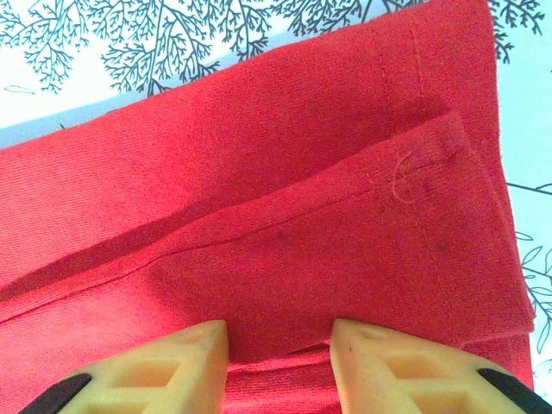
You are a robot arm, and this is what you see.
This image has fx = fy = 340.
how much the gripper must go left-right, up-down and front-back for touching the flat red t-shirt located at (285, 198), in centimetres? A rough figure will do. Answer: Travel 0 cm to the right, 4 cm up and 1 cm forward.
